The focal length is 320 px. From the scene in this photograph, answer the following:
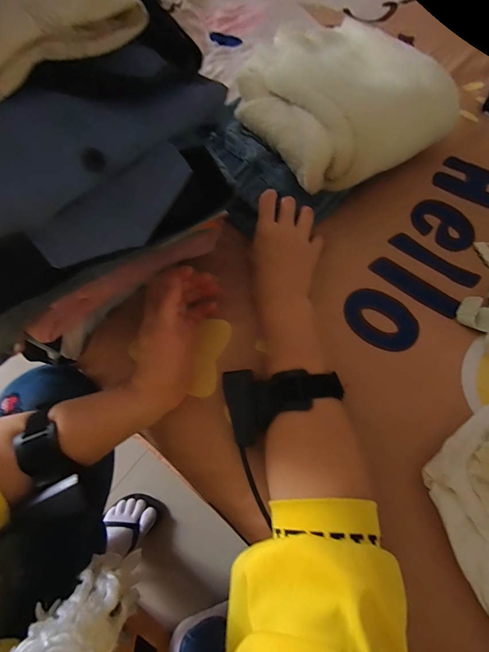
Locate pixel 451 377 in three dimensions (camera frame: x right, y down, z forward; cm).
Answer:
(21.1, 5.2, 33.1)

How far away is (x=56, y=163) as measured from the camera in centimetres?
21.4

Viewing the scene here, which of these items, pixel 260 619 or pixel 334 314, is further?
pixel 334 314

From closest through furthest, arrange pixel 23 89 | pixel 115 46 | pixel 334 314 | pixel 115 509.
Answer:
pixel 23 89 < pixel 115 46 < pixel 334 314 < pixel 115 509

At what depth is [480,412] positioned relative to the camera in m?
0.30

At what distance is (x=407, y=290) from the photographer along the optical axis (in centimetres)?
38.9

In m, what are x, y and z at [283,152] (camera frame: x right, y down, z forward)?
(0.050, -0.222, 0.415)

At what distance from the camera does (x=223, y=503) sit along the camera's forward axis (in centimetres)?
31.6

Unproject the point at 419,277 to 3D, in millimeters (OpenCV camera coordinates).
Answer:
(213, -59, 396)

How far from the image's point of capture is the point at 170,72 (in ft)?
0.86

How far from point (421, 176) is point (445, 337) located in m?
0.24

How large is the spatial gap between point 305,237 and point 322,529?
0.938 ft

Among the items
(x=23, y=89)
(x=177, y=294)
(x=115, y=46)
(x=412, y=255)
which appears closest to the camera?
(x=23, y=89)

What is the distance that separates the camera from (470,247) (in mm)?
415

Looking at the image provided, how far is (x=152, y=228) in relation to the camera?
0.26 meters

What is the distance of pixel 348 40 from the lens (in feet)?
1.53

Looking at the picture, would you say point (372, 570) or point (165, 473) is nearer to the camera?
point (372, 570)

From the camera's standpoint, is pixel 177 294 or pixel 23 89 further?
pixel 177 294

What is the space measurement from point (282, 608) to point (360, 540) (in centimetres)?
6.7

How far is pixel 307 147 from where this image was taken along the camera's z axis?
1.252ft

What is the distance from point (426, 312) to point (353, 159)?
19.4 centimetres

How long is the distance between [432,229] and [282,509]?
38.6 centimetres

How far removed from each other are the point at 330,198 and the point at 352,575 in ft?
1.30
